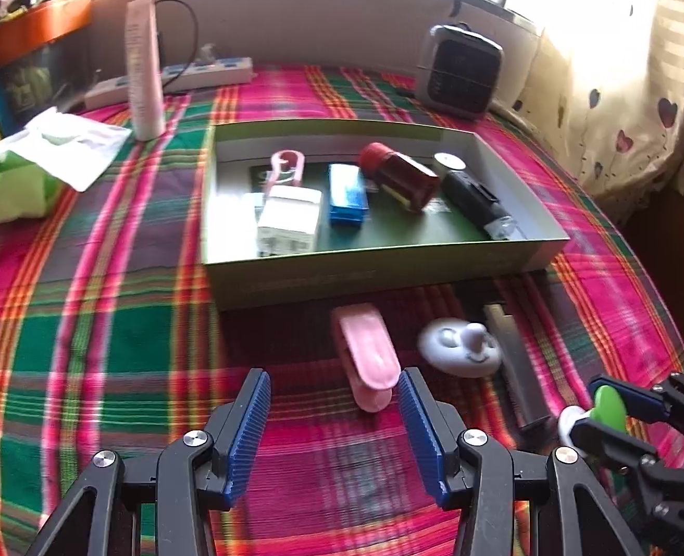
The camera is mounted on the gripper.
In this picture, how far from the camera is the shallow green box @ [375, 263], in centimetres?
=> Approx. 15.4 centimetres
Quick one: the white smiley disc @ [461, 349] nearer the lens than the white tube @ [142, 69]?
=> Yes
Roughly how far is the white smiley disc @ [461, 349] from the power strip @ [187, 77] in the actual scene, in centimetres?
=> Approx. 45.4 centimetres
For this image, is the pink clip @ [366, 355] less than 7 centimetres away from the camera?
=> No
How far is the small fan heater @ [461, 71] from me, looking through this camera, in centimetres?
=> Approx. 35.3 centimetres
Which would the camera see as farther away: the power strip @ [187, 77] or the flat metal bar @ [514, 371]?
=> The power strip
